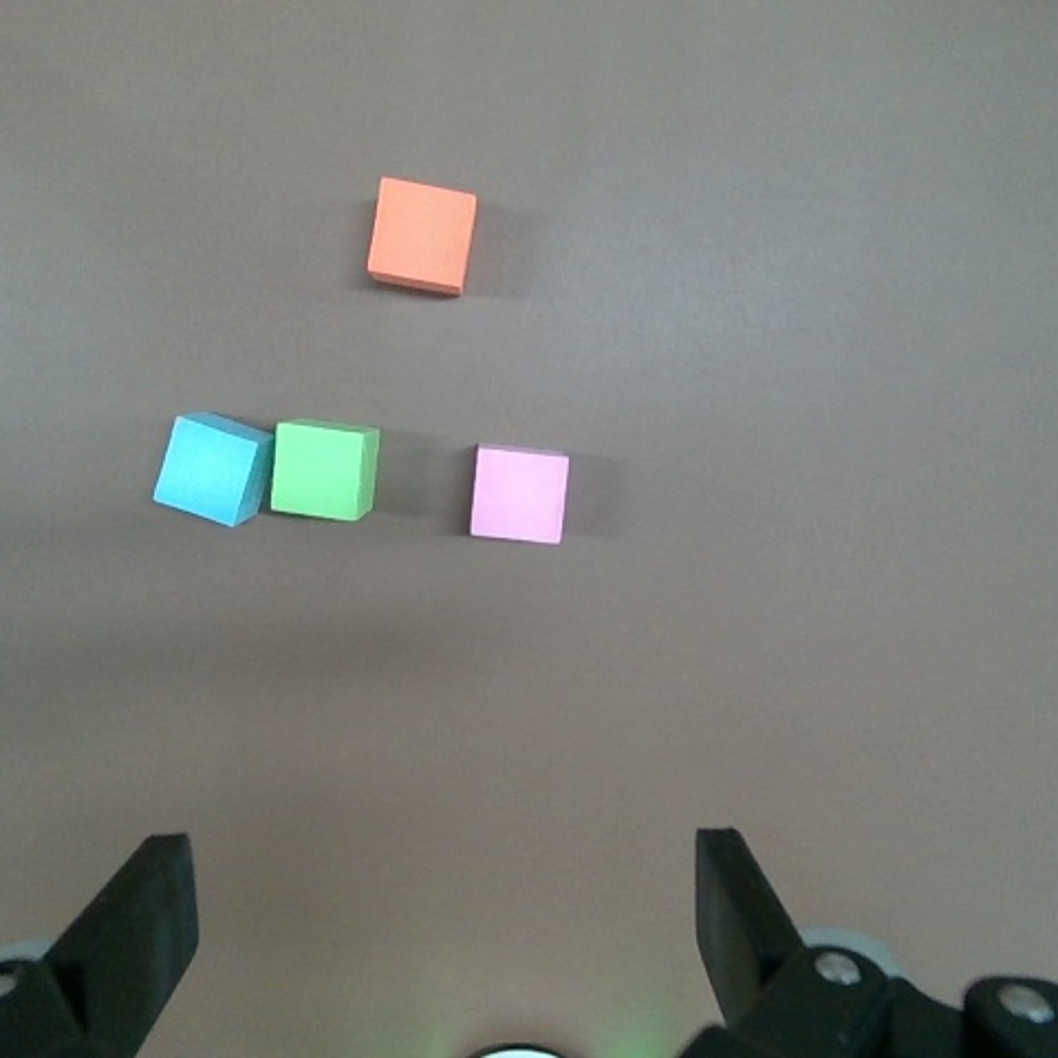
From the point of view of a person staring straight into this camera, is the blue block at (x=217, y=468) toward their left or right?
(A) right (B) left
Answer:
A
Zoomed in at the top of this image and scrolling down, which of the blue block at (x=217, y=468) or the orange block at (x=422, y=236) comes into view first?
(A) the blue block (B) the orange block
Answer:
B
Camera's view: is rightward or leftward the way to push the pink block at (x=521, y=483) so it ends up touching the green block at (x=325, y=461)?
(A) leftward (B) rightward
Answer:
A
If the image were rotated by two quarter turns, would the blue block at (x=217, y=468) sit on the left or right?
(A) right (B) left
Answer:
A
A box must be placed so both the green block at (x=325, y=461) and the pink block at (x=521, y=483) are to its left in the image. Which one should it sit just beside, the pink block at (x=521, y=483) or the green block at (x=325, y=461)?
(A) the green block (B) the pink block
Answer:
B
